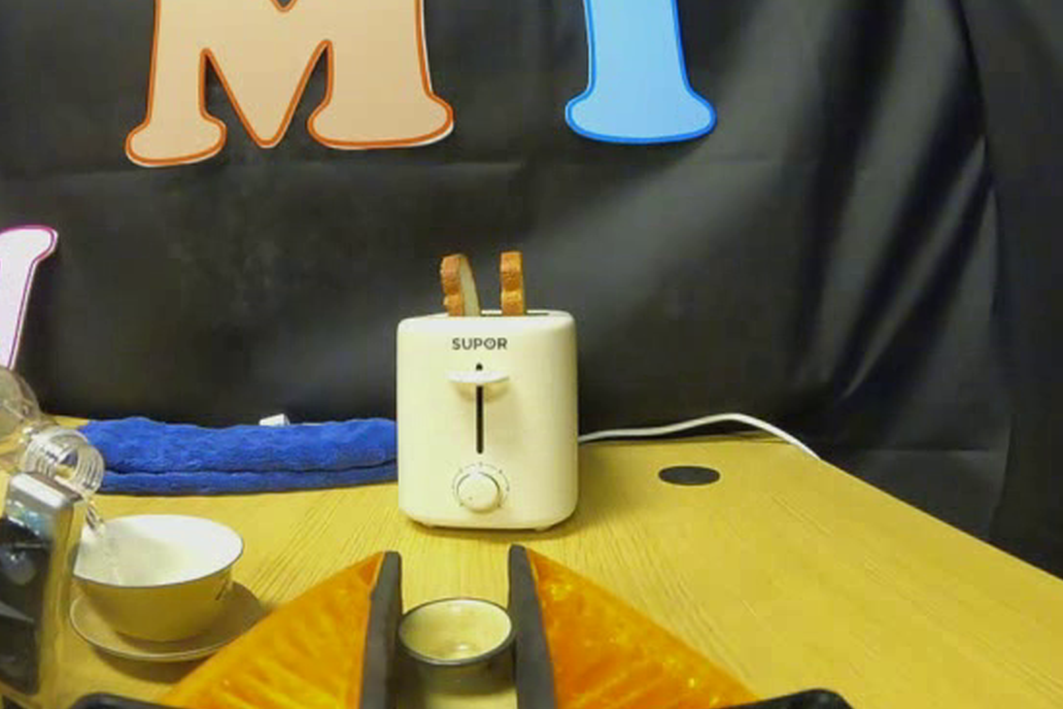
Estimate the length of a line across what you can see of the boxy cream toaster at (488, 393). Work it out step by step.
Real span ≈ 12.8 cm
Edges: (395, 393), (576, 393)
Span in the image = 576 - 395 = 181 px
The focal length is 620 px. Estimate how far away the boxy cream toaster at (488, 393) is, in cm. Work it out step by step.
Depth = focal length × real span / span in the image = 620 × 12.8 / 181 = 43.8 cm
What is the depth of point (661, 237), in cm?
63.8
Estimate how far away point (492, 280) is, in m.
0.680
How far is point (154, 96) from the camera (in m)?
0.667
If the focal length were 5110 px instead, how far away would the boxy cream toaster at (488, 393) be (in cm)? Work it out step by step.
Depth = focal length × real span / span in the image = 5110 × 12.8 / 181 = 361.4 cm
